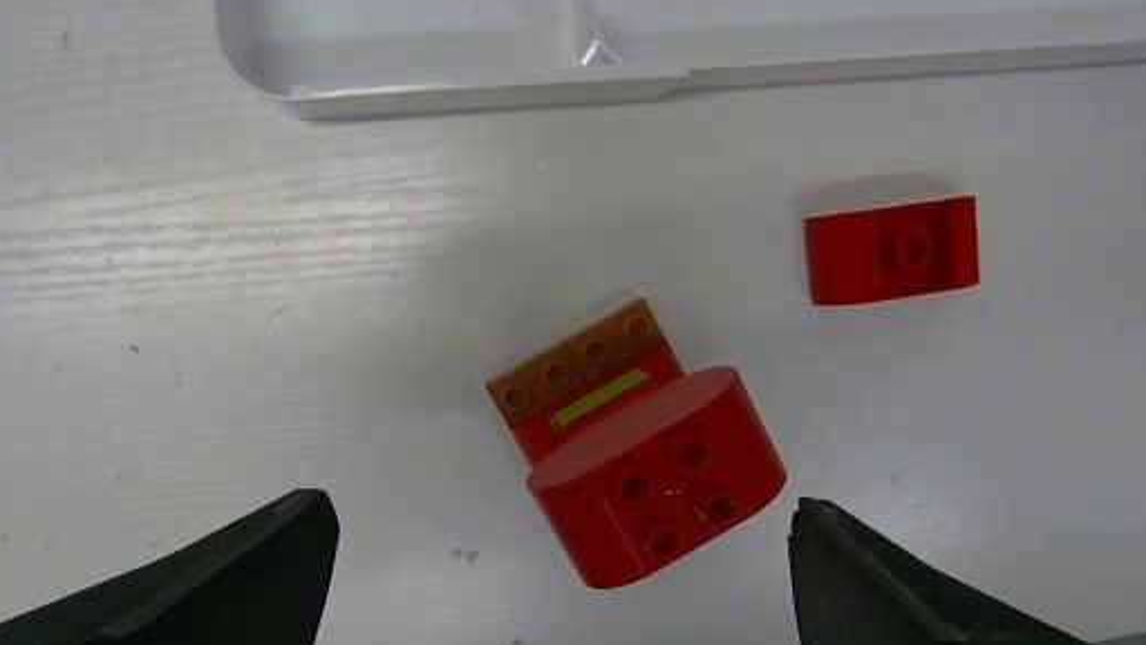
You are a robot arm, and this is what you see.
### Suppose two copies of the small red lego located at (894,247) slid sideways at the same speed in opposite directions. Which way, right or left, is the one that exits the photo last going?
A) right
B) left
B

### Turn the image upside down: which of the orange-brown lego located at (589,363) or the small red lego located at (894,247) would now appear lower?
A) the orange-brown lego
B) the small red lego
B

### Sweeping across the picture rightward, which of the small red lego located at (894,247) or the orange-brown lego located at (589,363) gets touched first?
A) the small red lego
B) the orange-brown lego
B

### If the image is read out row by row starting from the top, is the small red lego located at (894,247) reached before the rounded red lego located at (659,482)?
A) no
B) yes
B

